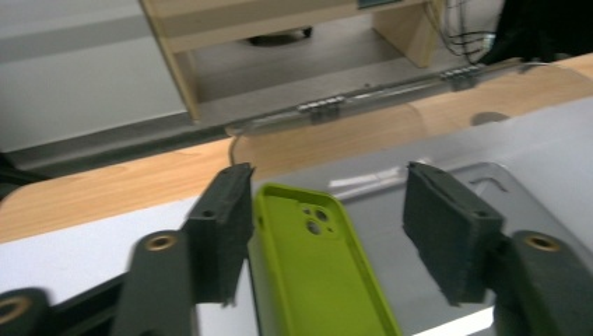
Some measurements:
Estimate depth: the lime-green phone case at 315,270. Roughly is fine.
approx. 193 millimetres

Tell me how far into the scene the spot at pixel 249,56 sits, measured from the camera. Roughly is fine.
approx. 1836 millimetres

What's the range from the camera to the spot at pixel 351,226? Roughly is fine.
approx. 230 millimetres

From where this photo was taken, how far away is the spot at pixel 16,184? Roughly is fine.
approx. 981 millimetres

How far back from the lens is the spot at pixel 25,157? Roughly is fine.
approx. 1317 millimetres

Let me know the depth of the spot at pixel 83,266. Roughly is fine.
approx. 243 millimetres

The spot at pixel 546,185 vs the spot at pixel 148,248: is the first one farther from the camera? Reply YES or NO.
YES

